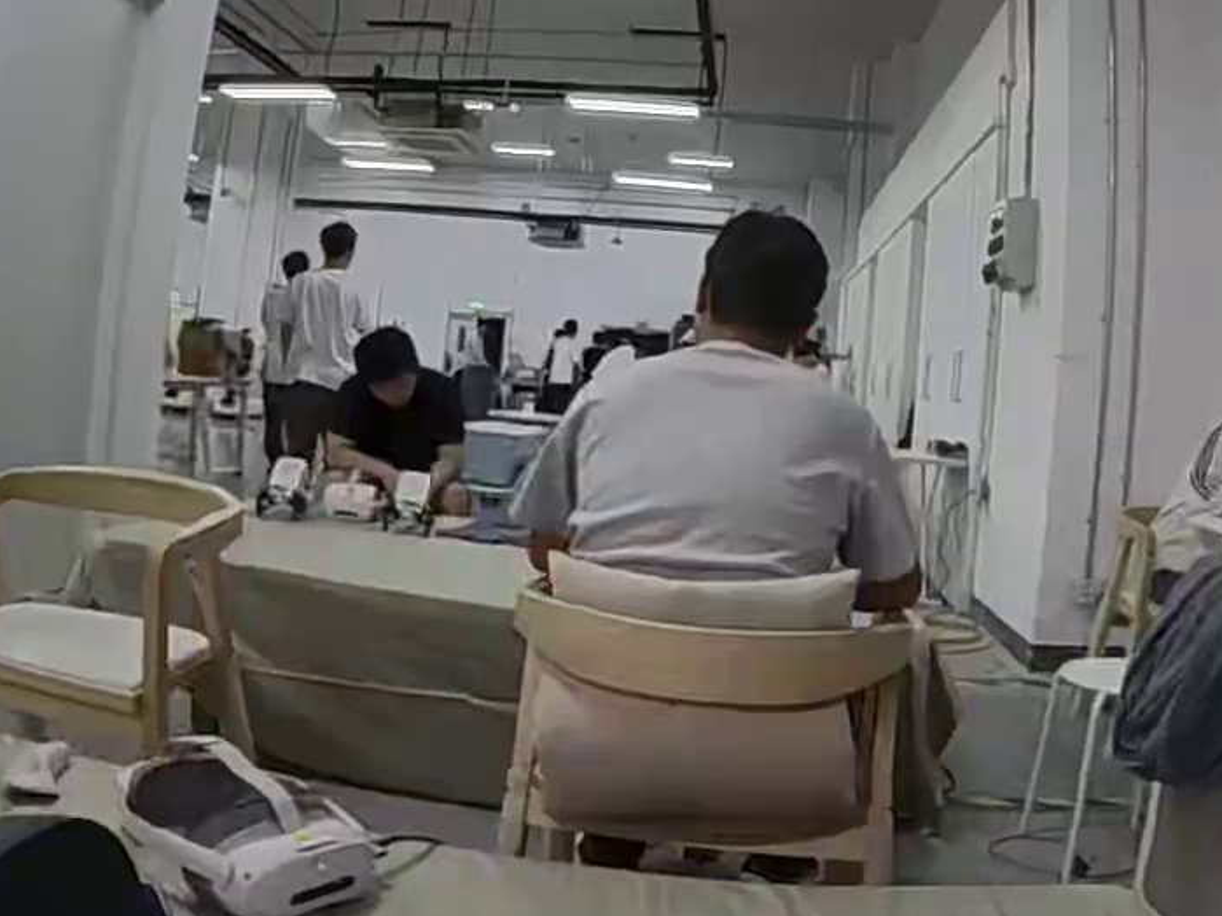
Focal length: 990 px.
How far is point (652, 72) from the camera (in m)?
8.364
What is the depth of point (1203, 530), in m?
2.491
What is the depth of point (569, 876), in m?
0.947
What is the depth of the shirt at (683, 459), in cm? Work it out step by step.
Physical size ≈ 51.1 cm
Opposite edges: (538, 458), (892, 461)
Apparent size = √((892 - 538)² + (461 - 458)²) = 354 px
Depth = focal length × physical size / apparent size = 990 × 51.1 / 354 = 142.9 cm
